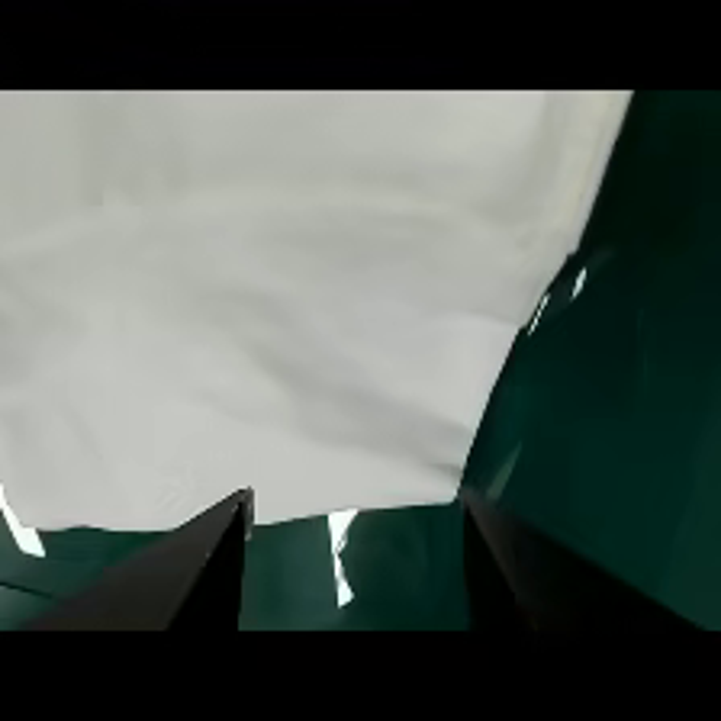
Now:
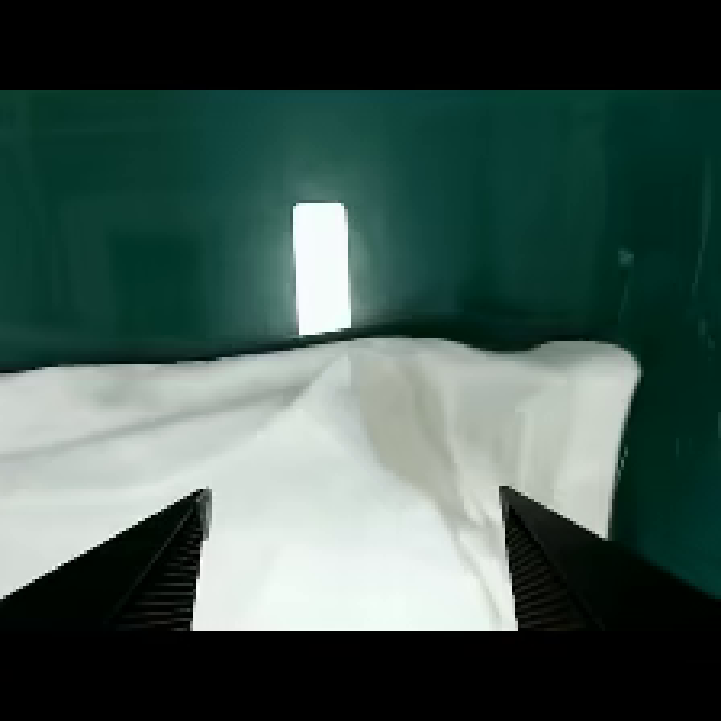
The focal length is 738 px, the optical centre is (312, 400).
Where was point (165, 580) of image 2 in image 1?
on the gripper
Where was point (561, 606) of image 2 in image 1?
on the gripper
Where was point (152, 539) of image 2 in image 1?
on the gripper
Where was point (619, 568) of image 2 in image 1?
on the gripper
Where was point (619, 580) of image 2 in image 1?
on the gripper
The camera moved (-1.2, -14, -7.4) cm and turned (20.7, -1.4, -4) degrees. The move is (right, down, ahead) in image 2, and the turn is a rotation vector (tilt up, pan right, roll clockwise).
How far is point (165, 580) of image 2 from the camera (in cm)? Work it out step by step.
Same point in image 1: it moves with the camera, so can't triangulate
Depth by eye ≈ 14.0 cm
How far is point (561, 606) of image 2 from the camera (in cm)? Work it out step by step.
Same point in image 1: it moves with the camera, so can't triangulate
Depth by eye ≈ 13.4 cm
